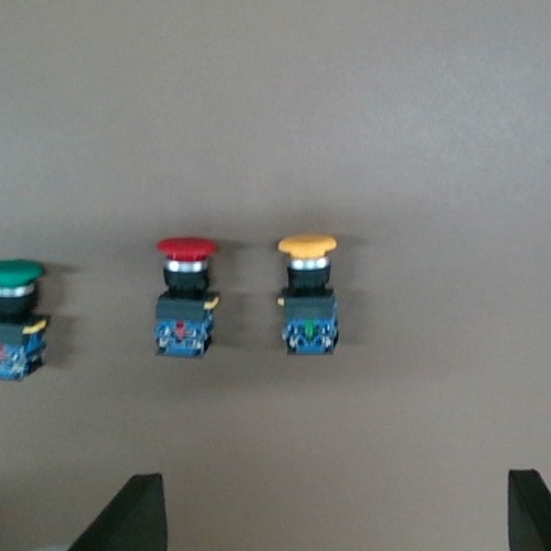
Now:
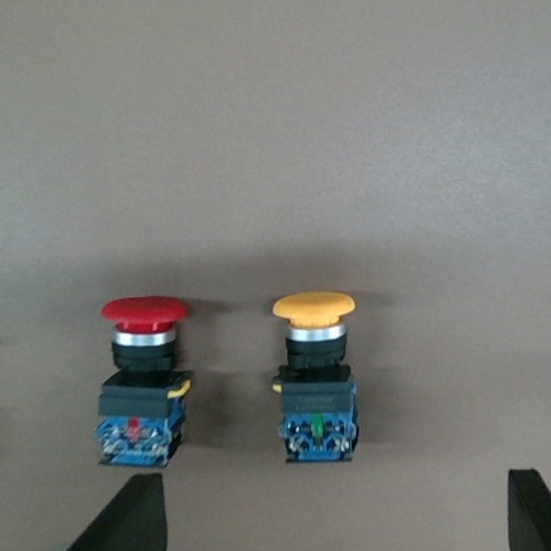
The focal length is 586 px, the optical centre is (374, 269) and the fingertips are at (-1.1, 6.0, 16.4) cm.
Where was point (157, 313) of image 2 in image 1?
[195, 248]
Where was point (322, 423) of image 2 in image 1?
[313, 326]
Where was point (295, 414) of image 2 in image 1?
[293, 320]
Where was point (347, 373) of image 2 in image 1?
[331, 292]
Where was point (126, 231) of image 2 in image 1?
[170, 189]
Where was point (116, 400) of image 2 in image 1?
[168, 309]
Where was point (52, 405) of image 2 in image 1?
[118, 314]
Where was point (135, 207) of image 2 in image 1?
[176, 172]
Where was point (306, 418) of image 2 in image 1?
[302, 322]
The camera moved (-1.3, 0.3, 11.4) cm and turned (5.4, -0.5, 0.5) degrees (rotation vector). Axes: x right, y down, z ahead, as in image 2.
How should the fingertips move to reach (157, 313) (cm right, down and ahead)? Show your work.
In image 1: (195, 248)
Lens distortion: small
Corrected for the turn = (195, 248) rotated by (-5.4, 0.5, -0.5) degrees = (200, 305)
Shift in x = 200 − 157 = 43 px
Pixels from centre = 200 − 374 = -174 px
Depth = (focal length × move right − pixels from centre × move ahead) / shift = (586 × (-1.3) − (-174) × 11.4) / 43 = (-761.8 − (-1983.6)) / 43 = 1221.8 / 43 = 28.4 cm
Right of the camera = (x − centre x) × depth / focal length = (157 − 374) × 28.4 / 586 = -10.5 cm
Down from the camera = (y − centre y) × depth / focal length = (313 − 269) × 28.4 / 586 = 2.1 cm
From the fingertips = (right, down, depth) − fingertips = (-10.5, 2.1, 28.4) − (-1.1, 6.0, 16.4) = (-9.4, -3.9, 12.0) cm
Between the fingers? no
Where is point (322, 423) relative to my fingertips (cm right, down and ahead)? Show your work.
In image 1: (313, 326)
Lens distortion: small
Corrected for the turn = (313, 326) rotated by (-5.4, 0.5, -0.5) degrees = (318, 383)
Shift in y = 383 − 423 = -40 px
Pixels from centre = 383 − 269 = 114 px
Depth = (focal length × move down − pixels from centre × move ahead) / shift = (586 × 0.3 − 114 × 11.4) / (-40) = (175.8 − 1299.6) / (-40) = -1123.8 / (-40) = 28.1 cm
Right of the camera = (x − centre x) × depth / focal length = (322 − 374) × 28.1 / 586 = -2.5 cm
Down from the camera = (y − centre y) × depth / focal length = (423 − 269) × 28.1 / 586 = 7.4 cm
From the fingertips = (right, down, depth) − fingertips = (-2.5, 7.4, 28.1) − (-1.1, 6.0, 16.4) = (-1.4, 1.4, 11.7) cm
Between the fingers? no
